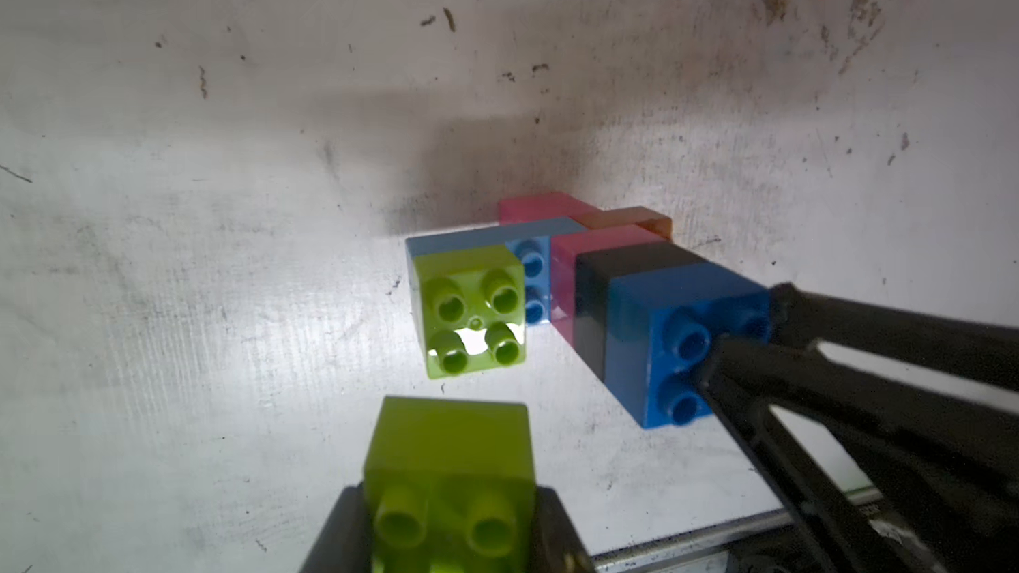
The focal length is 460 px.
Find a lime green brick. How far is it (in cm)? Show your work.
Location: (449, 463)
Opposite edges: (366, 501), (532, 510)
Size in pixels = √((532 - 366)² + (510 - 501)²) = 166 px
Real size ≈ 3.1 cm
Distance = focal length · real size / size in pixels = 460 · 3.1 / 166 = 8.6 cm
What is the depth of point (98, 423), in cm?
19.9
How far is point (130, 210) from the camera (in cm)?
17.8
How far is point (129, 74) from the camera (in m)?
0.165
